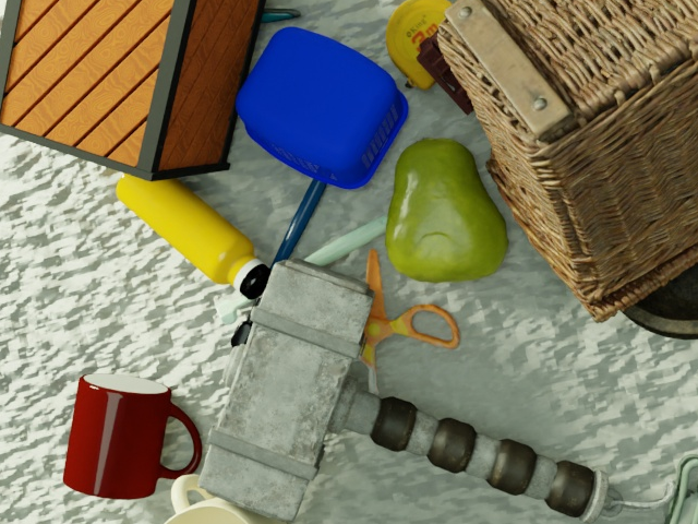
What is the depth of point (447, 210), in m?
0.709
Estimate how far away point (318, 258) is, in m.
0.763
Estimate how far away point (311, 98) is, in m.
0.718
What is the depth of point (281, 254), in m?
0.779
